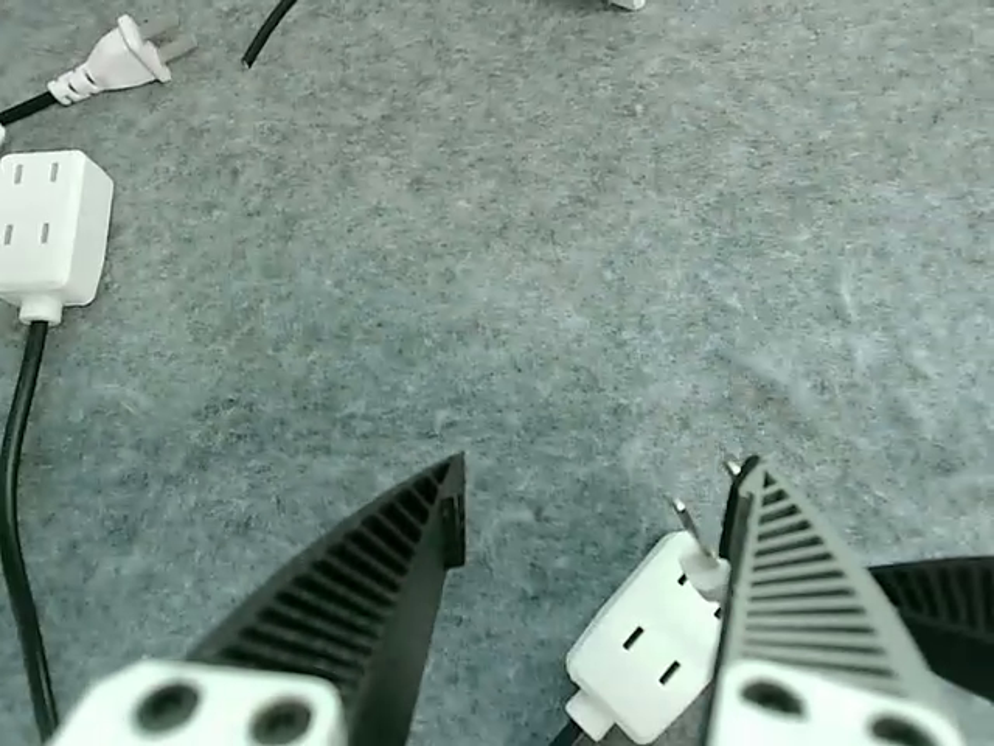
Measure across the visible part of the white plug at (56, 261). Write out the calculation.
True span ≈ 5.5 cm
Opposite edges: (56, 151), (56, 324)
Span in the image = 324 − 151 = 173 px
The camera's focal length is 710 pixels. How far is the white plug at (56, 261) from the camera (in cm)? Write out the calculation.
Depth = focal length × true span / span in the image = 710 × 5.5 / 173 = 22.6 cm
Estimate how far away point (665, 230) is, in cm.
23.4
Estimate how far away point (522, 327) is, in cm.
22.4
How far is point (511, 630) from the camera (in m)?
0.197
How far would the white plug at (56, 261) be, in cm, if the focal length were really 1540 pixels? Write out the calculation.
Depth = focal length × true span / span in the image = 1540 × 5.5 / 173 = 49.0 cm
